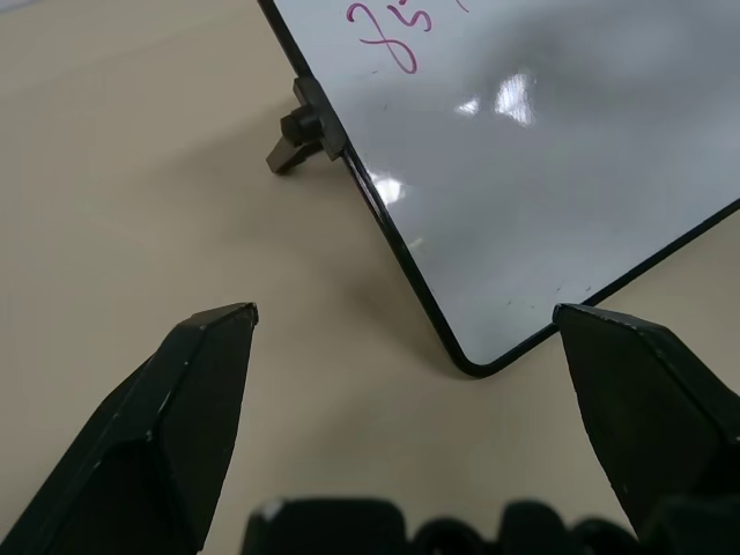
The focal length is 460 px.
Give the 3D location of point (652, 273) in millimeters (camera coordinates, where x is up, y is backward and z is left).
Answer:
(3, -213, -133)

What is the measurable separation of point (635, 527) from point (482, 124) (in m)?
0.154

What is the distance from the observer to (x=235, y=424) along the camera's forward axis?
89 mm

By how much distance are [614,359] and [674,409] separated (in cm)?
1.6

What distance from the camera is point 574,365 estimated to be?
9.8cm

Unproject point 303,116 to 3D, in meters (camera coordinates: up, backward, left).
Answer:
(0.060, -0.168, 0.025)

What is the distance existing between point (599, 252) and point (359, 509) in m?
0.176

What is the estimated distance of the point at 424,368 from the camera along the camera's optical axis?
7.42 inches

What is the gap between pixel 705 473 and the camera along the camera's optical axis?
0.061 metres

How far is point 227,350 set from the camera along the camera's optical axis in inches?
3.31

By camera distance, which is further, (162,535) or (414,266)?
(414,266)

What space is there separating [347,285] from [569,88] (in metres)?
0.131

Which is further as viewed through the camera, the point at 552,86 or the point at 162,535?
the point at 552,86

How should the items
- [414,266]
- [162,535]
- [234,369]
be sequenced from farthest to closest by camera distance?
[414,266], [234,369], [162,535]

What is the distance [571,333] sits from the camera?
10.0 centimetres

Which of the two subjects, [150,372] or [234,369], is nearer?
[150,372]

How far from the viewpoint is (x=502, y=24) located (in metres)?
0.194

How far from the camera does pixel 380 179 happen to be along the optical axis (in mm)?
175

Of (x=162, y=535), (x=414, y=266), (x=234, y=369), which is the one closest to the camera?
(x=162, y=535)

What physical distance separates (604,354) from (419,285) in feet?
0.308

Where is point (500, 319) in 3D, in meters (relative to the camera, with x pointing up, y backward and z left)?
(-0.016, -0.179, -0.051)

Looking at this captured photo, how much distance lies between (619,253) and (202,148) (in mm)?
229

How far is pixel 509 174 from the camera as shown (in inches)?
7.39
